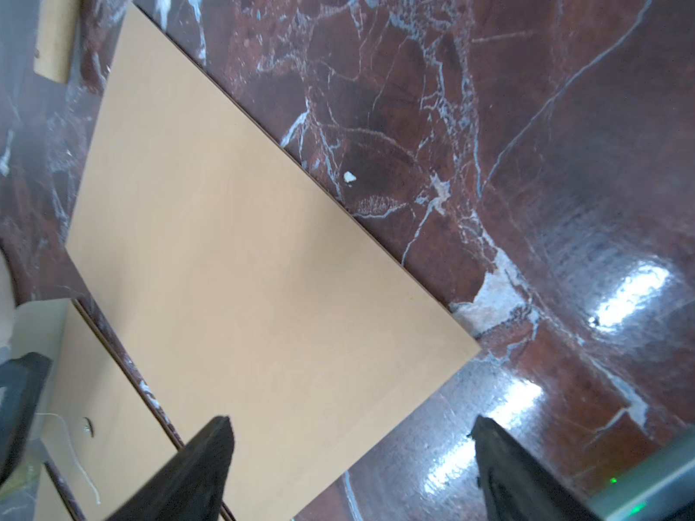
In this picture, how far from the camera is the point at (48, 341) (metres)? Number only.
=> 0.348
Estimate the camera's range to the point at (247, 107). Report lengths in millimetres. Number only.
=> 190
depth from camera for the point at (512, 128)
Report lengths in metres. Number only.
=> 0.129
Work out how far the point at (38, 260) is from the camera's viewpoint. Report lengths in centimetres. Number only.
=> 34.2
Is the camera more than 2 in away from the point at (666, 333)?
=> yes
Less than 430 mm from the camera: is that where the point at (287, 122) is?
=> yes
